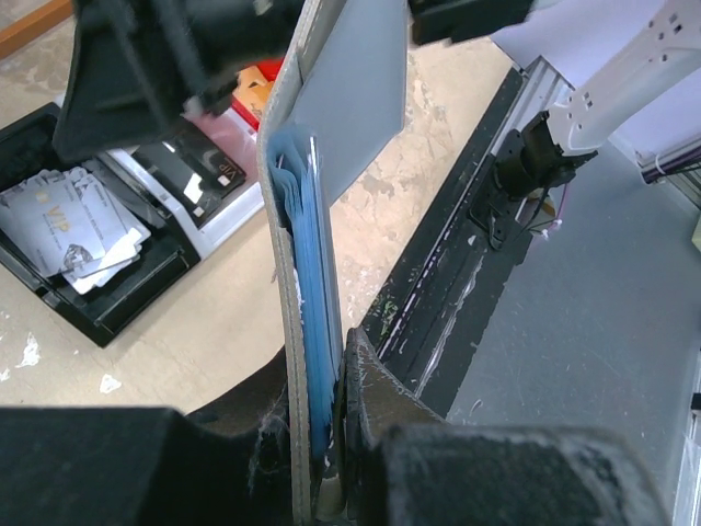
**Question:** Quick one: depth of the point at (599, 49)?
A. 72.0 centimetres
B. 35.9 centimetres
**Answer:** A

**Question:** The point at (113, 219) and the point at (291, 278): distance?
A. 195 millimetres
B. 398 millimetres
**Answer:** B

